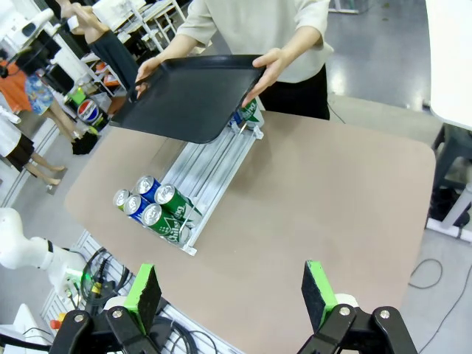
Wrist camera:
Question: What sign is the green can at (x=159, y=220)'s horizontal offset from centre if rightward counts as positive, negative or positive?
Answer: negative

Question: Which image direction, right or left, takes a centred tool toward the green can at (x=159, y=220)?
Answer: left

